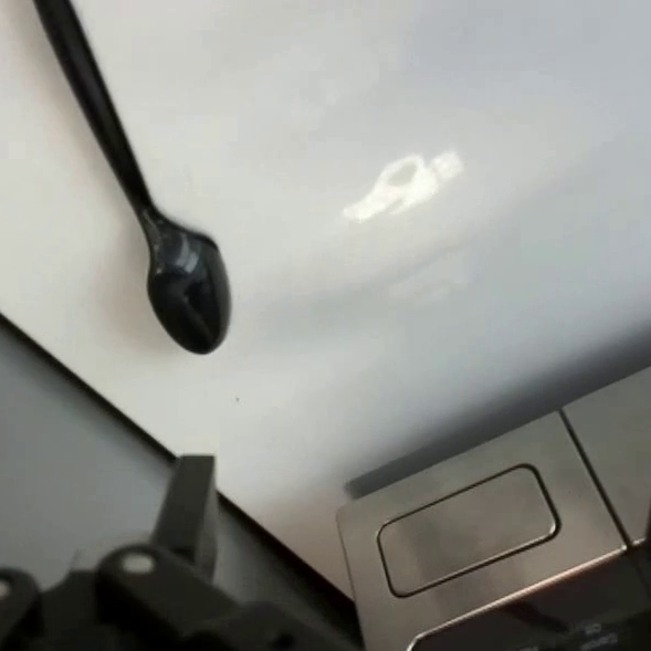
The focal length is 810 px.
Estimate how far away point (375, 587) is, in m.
0.307
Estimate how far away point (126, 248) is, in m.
0.254
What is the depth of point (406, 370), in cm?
31.2
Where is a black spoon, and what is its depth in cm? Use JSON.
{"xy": [190, 281], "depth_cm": 25.2}
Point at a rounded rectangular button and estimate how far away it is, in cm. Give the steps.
Location: (471, 529)
Opposite edges: (384, 564), (546, 496)
Span in pixels = √((546 - 384)² + (564 - 496)²) = 176 px
Real span ≈ 6.5 cm
Depth = focal length · real span / span in pixels = 810 · 6.5 / 176 = 29.9 cm
